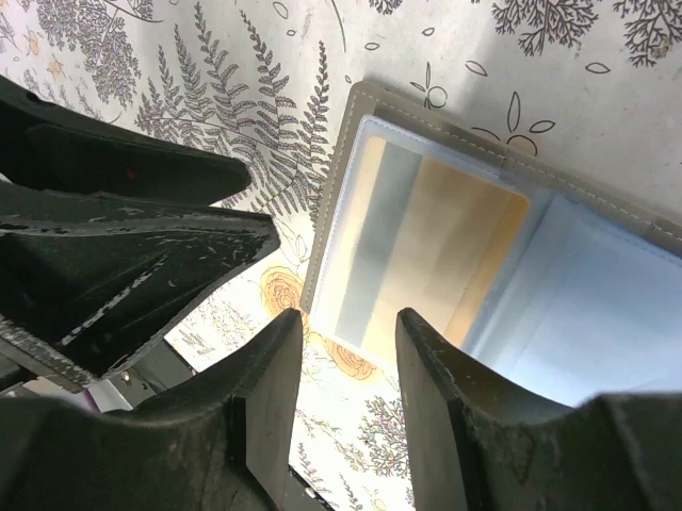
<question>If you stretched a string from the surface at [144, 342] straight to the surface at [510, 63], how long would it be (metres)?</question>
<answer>0.151 metres</answer>
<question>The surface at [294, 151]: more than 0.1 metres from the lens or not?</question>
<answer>yes</answer>
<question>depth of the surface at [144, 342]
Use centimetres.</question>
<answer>16.6 centimetres</answer>
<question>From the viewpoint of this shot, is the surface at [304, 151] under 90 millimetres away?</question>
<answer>no</answer>
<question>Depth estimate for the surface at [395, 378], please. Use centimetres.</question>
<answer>19.9 centimetres</answer>
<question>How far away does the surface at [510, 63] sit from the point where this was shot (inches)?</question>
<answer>5.1 inches</answer>
